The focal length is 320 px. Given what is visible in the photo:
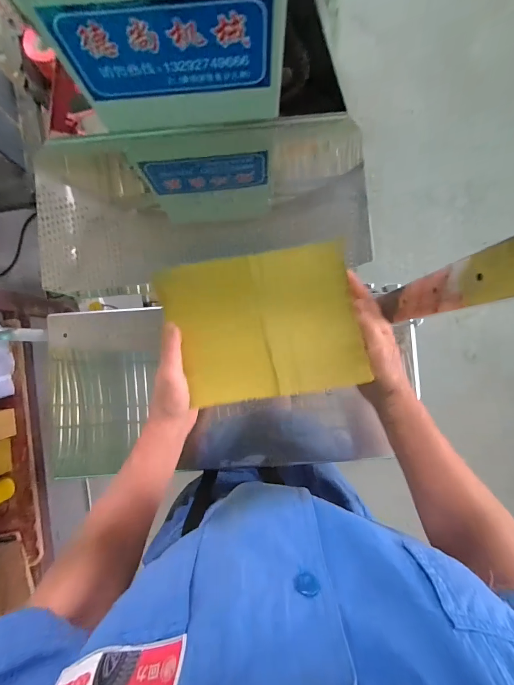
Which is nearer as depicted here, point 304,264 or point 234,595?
point 234,595

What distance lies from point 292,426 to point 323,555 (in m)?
0.469

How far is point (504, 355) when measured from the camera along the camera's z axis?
3.823ft

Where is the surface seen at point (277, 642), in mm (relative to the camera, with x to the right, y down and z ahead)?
(11, 163, 175)

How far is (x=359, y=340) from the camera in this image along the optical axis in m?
0.351

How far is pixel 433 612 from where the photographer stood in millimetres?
187

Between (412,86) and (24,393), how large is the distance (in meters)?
1.694

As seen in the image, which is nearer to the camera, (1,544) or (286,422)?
(286,422)

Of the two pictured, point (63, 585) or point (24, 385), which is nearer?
point (63, 585)

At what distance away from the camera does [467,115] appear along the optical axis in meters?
1.211

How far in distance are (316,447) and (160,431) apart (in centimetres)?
41.4

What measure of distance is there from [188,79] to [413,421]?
49.8 centimetres

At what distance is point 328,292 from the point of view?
351 millimetres

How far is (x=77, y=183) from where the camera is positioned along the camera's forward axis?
0.889 metres

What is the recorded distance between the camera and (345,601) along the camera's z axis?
0.195 metres

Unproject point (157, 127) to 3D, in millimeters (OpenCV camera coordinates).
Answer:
(-156, -337, 504)

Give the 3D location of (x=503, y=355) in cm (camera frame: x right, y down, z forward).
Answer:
(89.3, 4.8, 116.9)

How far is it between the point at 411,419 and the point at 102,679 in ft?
1.056

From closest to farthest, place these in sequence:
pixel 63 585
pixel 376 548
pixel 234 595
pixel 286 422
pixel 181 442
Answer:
pixel 234 595
pixel 376 548
pixel 63 585
pixel 181 442
pixel 286 422

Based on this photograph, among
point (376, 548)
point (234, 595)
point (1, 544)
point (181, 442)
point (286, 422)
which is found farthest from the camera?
point (1, 544)

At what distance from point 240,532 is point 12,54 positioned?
1.647 meters

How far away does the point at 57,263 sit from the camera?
858mm

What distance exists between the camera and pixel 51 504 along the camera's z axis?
37.07 inches
